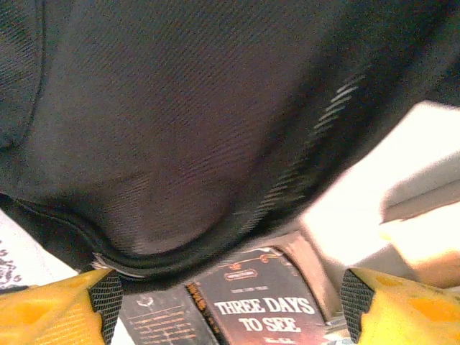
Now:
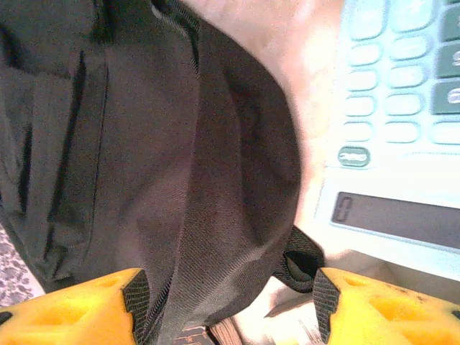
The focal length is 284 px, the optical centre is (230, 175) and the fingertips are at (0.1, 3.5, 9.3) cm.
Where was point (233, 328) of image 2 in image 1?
[309, 247]
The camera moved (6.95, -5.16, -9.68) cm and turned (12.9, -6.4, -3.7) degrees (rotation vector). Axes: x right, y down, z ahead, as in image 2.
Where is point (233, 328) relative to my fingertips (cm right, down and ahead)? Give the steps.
In image 1: (309, 247)
Lens distortion: small
Corrected for the turn = (309, 247) rotated by (-12.9, 6.4, 3.7) degrees = (346, 332)
Disparity in x = 346 - 233 = 113 px
Pixels from centre = 346 - 230 = 116 px
Depth = (focal length · move right - pixels from centre · move ahead) / disparity = (284 · 6.95 - 116 · (-9.68)) / 113 = (1973.8 - (-1122.88)) / 113 = 3096.68 / 113 = 27.4 cm
Right of the camera = (x - centre x) · depth / focal length = (233 - 230) · 27.4 / 284 = 0.3 cm
Down from the camera = (y - centre y) · depth / focal length = (328 - 175) · 27.4 / 284 = 14.8 cm
From the fingertips = (right, down, depth) - fingertips = (0.3, 14.8, 27.4) - (0.1, 3.5, 9.3) = (0.2, 11.3, 18.1) cm
Would the fingertips close on that exact spot? no
